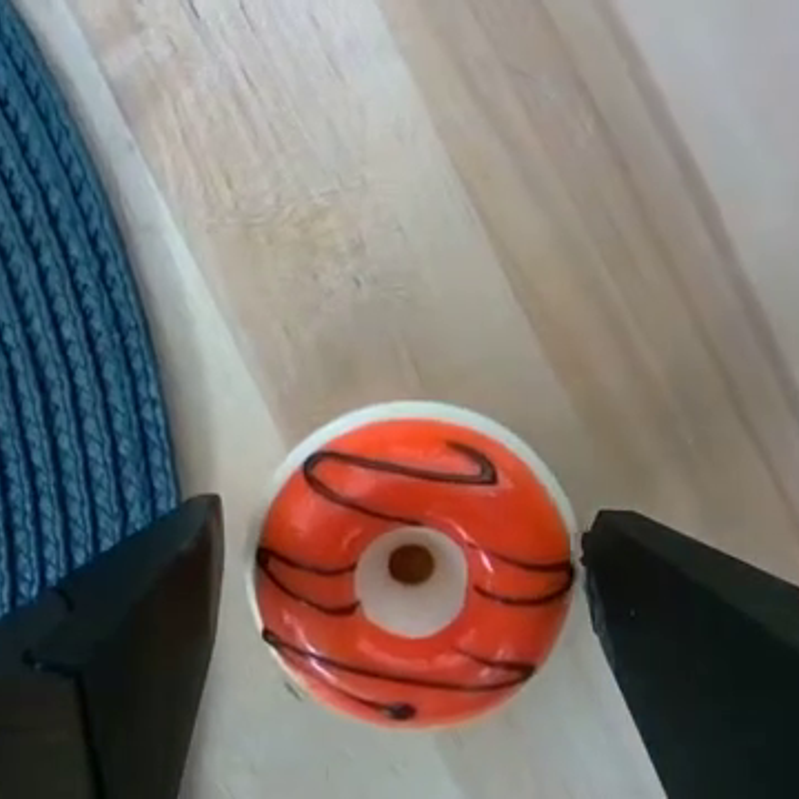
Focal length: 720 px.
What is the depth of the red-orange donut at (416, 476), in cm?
10.3
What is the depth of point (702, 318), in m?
0.117
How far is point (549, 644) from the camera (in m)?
0.102
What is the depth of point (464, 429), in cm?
10.3
